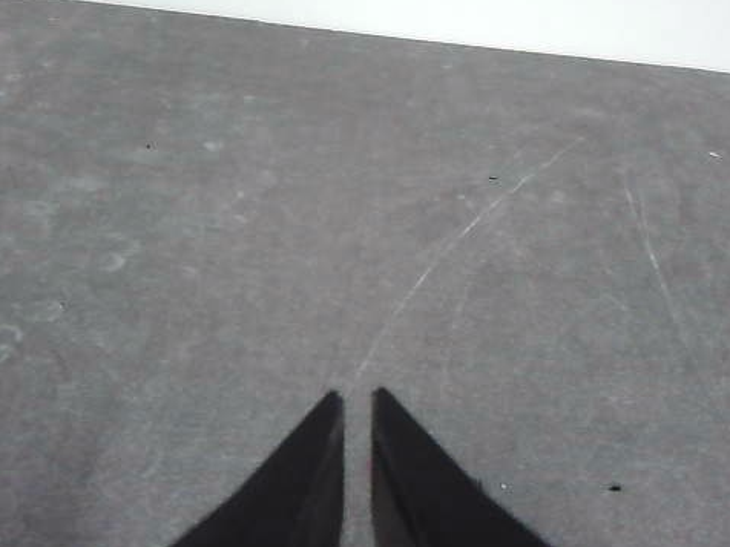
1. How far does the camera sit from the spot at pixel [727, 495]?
It's about 27.2 centimeters away.
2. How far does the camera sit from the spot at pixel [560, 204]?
It's about 44.7 centimeters away.
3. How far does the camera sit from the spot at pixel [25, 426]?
It's about 25.1 centimeters away.
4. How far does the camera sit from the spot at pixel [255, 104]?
It's about 51.0 centimeters away.
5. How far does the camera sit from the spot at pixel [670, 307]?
It's about 36.9 centimeters away.
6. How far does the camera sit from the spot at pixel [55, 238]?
It's about 34.4 centimeters away.
